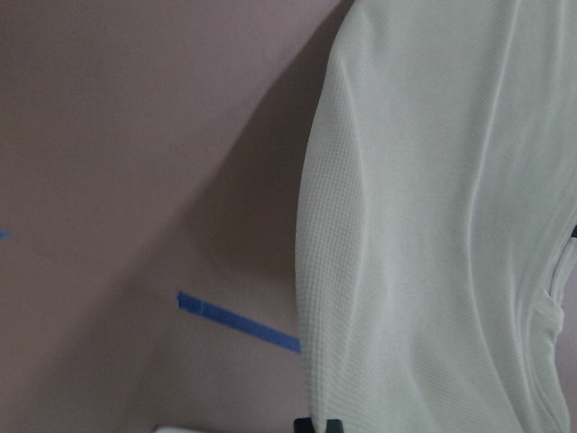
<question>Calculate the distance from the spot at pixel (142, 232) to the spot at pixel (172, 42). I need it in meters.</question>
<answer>0.108 m</answer>
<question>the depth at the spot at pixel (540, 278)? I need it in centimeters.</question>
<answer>39.6 cm</answer>
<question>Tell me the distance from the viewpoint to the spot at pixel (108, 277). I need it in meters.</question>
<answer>0.240 m</answer>
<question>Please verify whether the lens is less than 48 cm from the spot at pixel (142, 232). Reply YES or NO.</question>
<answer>YES</answer>
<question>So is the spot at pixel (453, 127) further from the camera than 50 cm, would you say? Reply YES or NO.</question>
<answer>NO</answer>
